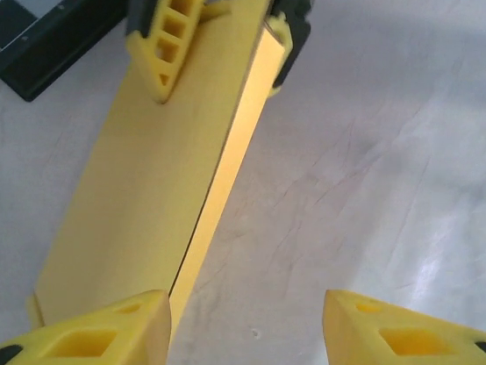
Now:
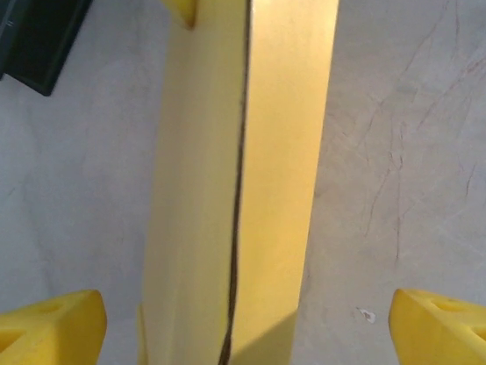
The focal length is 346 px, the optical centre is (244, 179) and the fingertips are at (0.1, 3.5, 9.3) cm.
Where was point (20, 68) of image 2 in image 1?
[17, 72]
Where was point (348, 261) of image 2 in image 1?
[250, 289]
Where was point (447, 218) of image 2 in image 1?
[322, 270]
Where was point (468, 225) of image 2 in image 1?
[334, 276]
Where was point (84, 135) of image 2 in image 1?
[51, 144]
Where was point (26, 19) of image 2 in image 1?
[41, 40]
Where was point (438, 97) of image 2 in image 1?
[330, 187]
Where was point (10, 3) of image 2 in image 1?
[32, 24]
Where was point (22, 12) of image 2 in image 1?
[39, 34]
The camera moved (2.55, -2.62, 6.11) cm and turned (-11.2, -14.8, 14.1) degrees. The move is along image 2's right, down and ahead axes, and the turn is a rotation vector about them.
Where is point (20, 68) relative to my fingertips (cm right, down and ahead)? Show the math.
In image 1: (17, 72)
Lens distortion: small
Without the rotation = (17, 72) rotated by (11.2, 14.8, -14.1) degrees = (94, 59)
Disparity in x = 94 - 20 = 74 px
Pixels from centre = 94 - 244 = -150 px
Depth = (focal length · move right - pixels from centre · move ahead) / disparity = (346 · 2.55 - (-150) · 6.11) / 74 = (882.3 - (-916.5)) / 74 = 1798.8 / 74 = 24.3 cm
Right of the camera ≈ -15.9 cm
Down from the camera ≈ -7.9 cm
Offset = (right, down, depth) - fingertips = (-15.9, -7.9, 24.3) - (0.1, 3.5, 9.3) = (-16.0, -11.4, 15.0) cm
Would the fingertips close on that exact spot? no
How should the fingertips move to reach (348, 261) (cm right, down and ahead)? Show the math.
In image 1: (250, 289)
Lens distortion: small
Without the rotation = (250, 289) rotated by (11.2, 14.8, -14.1) degrees = (358, 206)
Disparity in y = 206 - 261 = -55 px
Pixels from centre = 206 - 179 = 27 px
Depth = (focal length · move down - pixels from centre · move ahead) / disparity = (346 · (-2.62) - 27 · 6.11) / (-55) = (-906.52 - 164.97) / (-55) = -1071.49 / (-55) = 19.5 cm
Right of the camera = (x - centre x) · depth / focal length = (348 - 244) · 19.5 / 346 = 5.9 cm
Down from the camera = (y - centre y) · depth / focal length = (261 - 179) · 19.5 / 346 = 4.6 cm
Offset = (right, down, depth) - fingertips = (5.9, 4.6, 19.5) - (0.1, 3.5, 9.3) = (5.8, 1.1, 10.2) cm
Would the fingertips close on that exact spot? no
